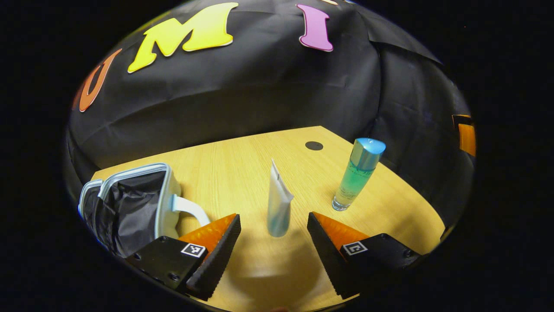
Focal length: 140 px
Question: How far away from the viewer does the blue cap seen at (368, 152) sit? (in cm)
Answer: 12.5 centimetres

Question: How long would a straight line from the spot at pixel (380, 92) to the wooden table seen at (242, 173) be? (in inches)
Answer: 25.9 inches

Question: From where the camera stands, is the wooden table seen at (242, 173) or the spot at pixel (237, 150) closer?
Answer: the wooden table seen at (242, 173)

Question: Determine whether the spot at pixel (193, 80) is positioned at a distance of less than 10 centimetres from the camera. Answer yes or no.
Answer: no

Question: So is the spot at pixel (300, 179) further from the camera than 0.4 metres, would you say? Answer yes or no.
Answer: no

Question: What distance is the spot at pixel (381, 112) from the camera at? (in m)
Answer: 0.464 metres

